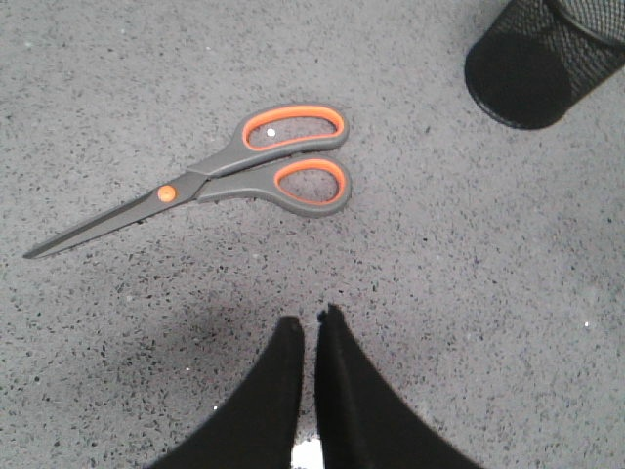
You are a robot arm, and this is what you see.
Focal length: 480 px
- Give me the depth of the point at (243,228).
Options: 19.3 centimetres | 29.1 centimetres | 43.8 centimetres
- 29.1 centimetres
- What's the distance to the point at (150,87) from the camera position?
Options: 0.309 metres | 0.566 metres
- 0.309 metres
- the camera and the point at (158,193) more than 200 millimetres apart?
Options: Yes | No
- Yes
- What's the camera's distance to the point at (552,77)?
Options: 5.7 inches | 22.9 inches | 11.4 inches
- 11.4 inches
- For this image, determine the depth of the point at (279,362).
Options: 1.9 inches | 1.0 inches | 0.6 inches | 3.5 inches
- 3.5 inches
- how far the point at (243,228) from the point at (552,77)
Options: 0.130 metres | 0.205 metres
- 0.205 metres
